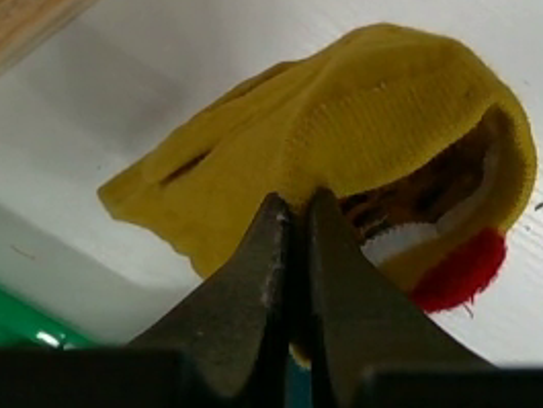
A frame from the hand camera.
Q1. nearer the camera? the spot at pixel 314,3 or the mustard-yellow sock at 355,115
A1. the mustard-yellow sock at 355,115

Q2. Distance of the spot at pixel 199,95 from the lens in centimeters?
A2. ~40.7 centimetres

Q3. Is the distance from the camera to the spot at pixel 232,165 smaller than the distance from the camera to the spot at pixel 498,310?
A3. yes

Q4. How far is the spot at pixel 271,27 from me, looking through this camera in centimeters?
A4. ~40.8 centimetres

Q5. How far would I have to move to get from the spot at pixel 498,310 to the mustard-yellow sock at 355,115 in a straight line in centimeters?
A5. ~32.2 centimetres

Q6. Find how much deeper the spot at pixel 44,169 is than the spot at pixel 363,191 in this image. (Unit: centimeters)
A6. ~25.7 centimetres

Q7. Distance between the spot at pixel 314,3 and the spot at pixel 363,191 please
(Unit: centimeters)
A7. ~28.4 centimetres

